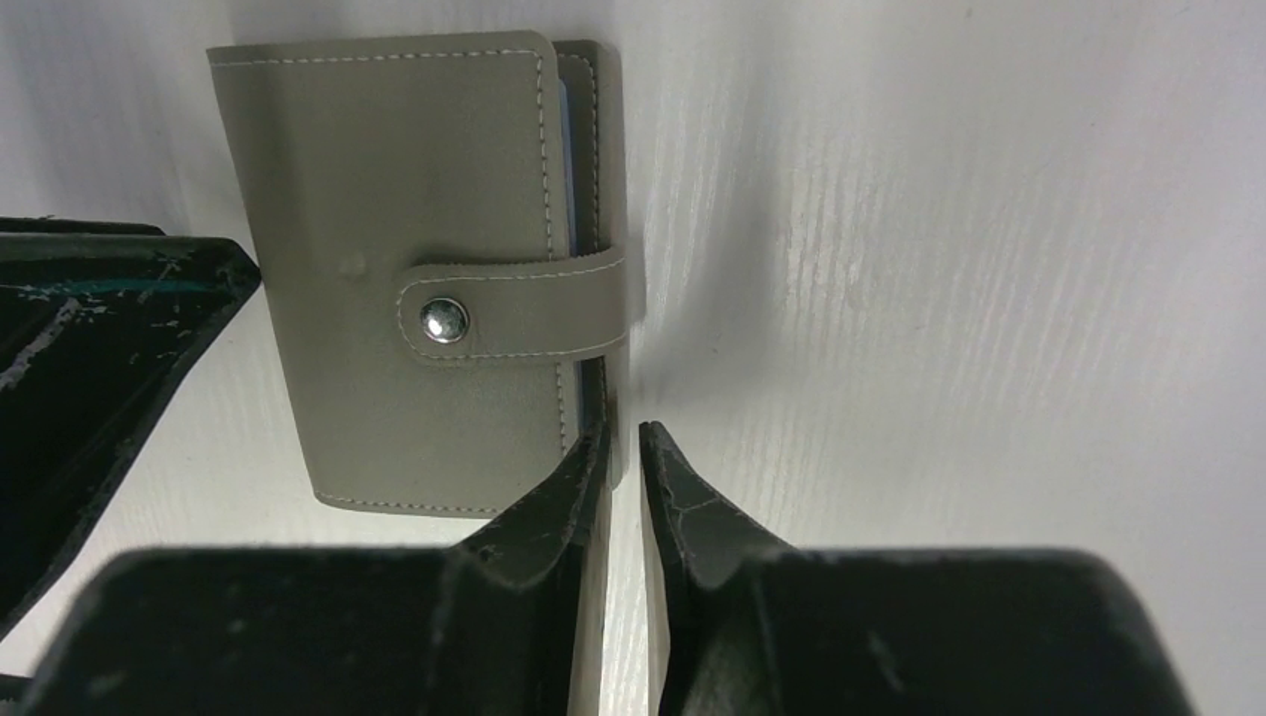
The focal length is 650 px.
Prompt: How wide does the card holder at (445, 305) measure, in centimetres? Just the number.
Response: 7.9

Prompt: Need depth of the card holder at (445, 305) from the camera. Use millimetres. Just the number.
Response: 130

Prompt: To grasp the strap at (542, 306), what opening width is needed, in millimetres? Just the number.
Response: 20

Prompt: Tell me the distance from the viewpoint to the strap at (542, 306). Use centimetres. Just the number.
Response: 13.0

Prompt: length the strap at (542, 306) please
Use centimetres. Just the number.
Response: 4.7

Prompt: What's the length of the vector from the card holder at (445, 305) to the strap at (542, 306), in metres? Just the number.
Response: 0.020

